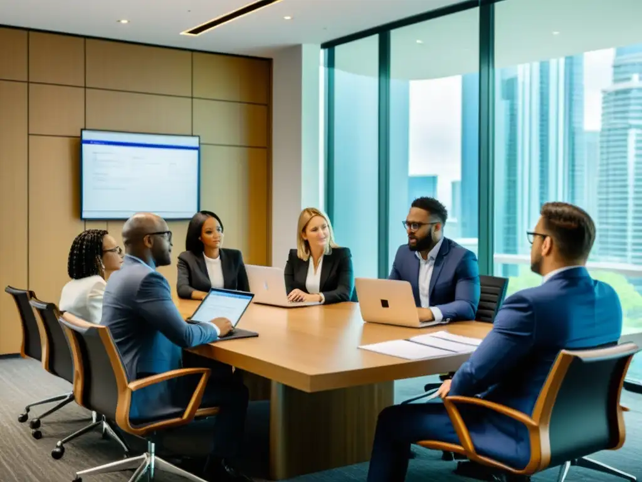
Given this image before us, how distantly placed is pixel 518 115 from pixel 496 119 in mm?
243

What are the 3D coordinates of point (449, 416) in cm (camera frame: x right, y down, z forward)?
(51, 69, 305)

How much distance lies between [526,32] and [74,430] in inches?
188

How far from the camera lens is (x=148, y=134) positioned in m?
8.59

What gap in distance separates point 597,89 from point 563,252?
3.67 metres

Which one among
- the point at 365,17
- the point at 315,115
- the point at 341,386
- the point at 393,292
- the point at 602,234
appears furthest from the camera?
the point at 315,115

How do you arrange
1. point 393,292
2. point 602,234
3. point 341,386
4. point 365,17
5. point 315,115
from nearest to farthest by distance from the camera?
point 341,386, point 393,292, point 602,234, point 365,17, point 315,115

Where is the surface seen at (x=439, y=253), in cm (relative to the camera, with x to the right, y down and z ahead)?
(74, 8, 482)

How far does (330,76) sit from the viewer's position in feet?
29.2

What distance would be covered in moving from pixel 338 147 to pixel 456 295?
4.39 meters

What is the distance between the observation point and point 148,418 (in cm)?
360

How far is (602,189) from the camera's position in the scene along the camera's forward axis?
20.1ft

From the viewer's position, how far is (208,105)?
9.06 meters

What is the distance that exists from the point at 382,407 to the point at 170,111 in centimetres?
526

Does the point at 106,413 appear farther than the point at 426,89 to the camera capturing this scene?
No

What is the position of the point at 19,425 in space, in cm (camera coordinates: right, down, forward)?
(-206, 126, 530)

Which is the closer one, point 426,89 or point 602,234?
point 602,234

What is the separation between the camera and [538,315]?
112 inches

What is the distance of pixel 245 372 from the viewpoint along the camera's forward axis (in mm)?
5574

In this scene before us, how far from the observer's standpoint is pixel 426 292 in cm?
492

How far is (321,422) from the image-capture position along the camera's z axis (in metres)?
4.34

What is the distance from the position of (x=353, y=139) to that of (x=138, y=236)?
16.6ft

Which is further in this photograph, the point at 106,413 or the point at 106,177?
the point at 106,177
